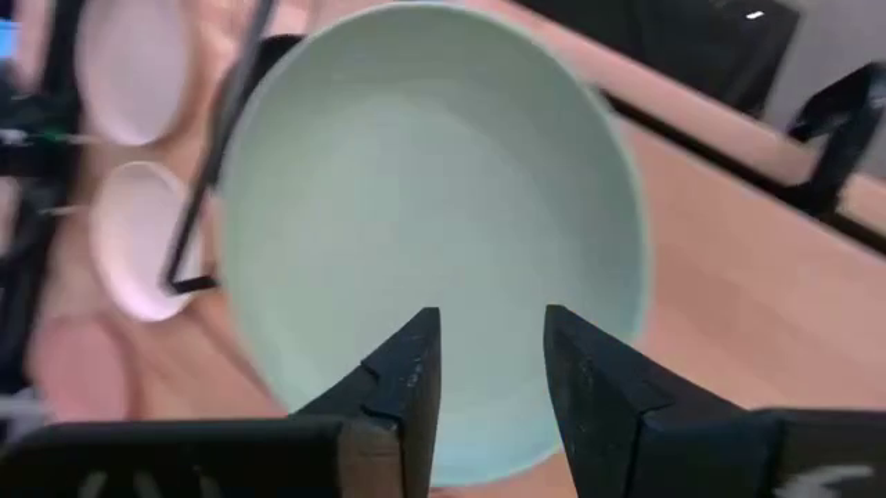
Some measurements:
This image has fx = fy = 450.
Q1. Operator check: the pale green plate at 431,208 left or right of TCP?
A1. left

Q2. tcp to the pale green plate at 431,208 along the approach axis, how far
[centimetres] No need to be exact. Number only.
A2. 11

